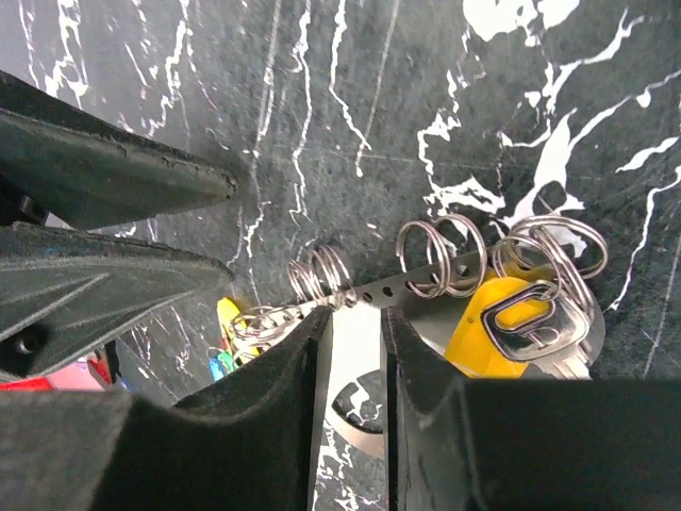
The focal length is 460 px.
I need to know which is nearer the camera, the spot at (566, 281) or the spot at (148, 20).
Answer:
In this photo, of the spot at (566, 281) and the spot at (148, 20), the one closer to the camera is the spot at (566, 281).
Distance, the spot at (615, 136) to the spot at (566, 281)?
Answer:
The straight-line distance between the spot at (615, 136) and the spot at (566, 281) is 3.6 centimeters.
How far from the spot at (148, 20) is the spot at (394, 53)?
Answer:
The vector from the spot at (394, 53) to the spot at (148, 20) has a length of 11.3 centimeters.
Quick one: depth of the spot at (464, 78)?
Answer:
The z-distance from the camera to the spot at (464, 78) is 11.0 centimeters.
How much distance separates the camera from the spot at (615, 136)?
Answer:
Along the camera's viewing axis, the spot at (615, 136) is 9.3 centimeters out.
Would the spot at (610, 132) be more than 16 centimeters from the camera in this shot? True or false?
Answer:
False.
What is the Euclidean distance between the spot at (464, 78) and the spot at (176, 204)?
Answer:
A straight line from the spot at (464, 78) to the spot at (176, 204) would be 11.6 centimeters long.
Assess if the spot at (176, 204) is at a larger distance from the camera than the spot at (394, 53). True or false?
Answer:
True.
